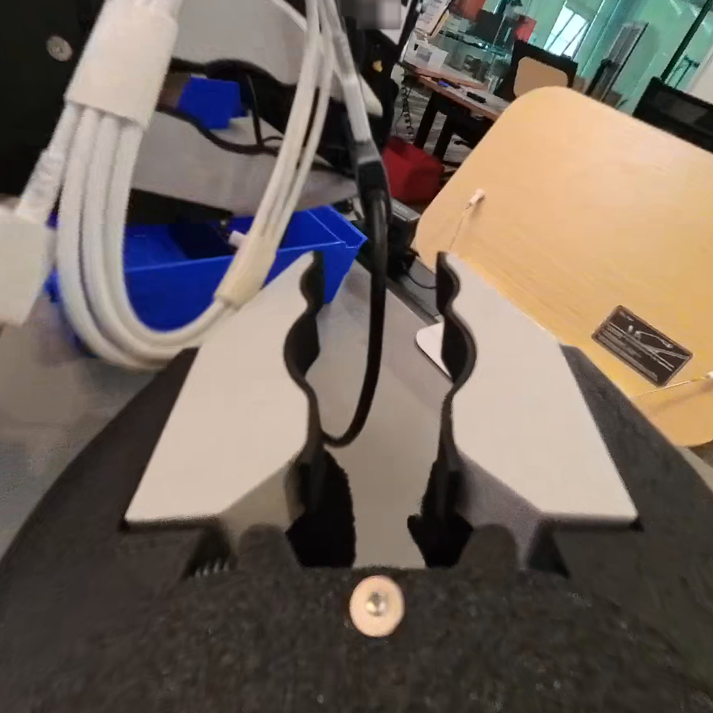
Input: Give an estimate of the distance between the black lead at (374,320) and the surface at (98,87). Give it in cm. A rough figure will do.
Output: roughly 9 centimeters
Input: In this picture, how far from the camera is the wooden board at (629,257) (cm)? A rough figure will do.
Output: roughly 38 centimeters
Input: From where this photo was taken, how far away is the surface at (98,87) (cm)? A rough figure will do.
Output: roughly 8 centimeters
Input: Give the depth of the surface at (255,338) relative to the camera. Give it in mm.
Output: roughly 97 millimeters
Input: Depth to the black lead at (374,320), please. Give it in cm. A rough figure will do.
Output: roughly 15 centimeters
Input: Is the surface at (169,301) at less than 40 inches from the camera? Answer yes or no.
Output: yes
